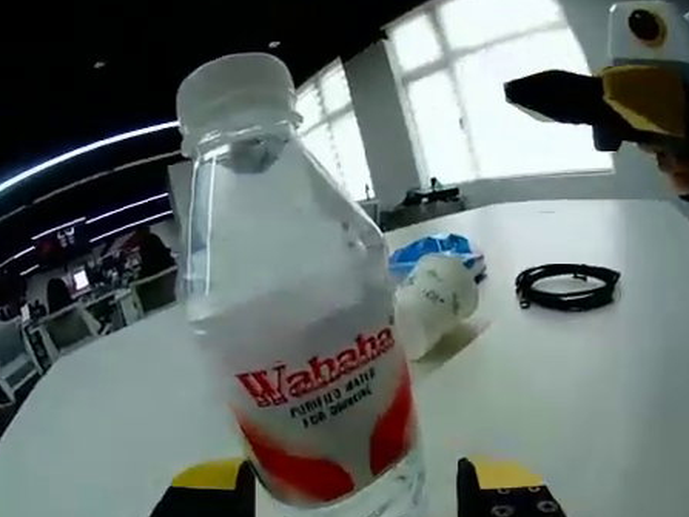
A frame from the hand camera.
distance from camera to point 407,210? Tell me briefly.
Somewhere near 103.7 inches.
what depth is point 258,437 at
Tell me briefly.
Looks like 2.6 inches.
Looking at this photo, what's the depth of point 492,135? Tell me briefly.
90.0 inches.
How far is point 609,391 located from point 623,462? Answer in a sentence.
It's about 2.5 inches.
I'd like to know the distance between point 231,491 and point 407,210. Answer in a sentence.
I get 104.7 inches.
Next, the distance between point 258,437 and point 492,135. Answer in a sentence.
My estimate is 107.1 inches.
